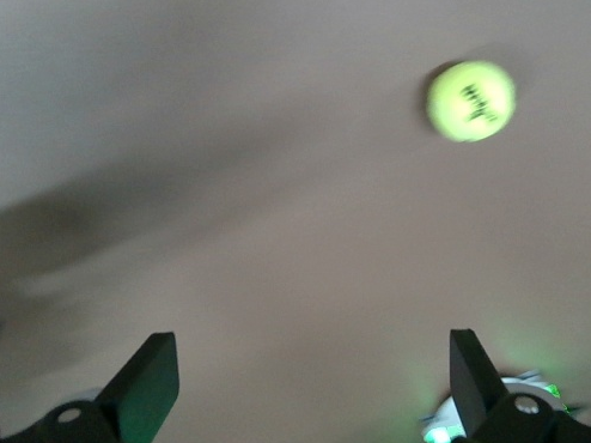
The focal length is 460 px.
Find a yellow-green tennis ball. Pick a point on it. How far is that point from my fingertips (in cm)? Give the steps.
Where the fingertips would meet: pixel (314, 338), depth ≈ 16.4 cm
Yellow-green tennis ball: pixel (470, 98), depth ≈ 37.8 cm
Ahead = object depth - fingertip depth = 37.8 - 16.4 = 21.4 cm
Right of the fingertips ≈ 11.3 cm
Down from the fingertips ≈ -11.7 cm
Distance = √(ahead² + right² + down²) = √(21.4² + 11.3² + (-11.7)²) = 26.9 cm
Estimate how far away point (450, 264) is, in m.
0.537
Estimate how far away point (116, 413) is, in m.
0.112
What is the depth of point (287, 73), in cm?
40.0
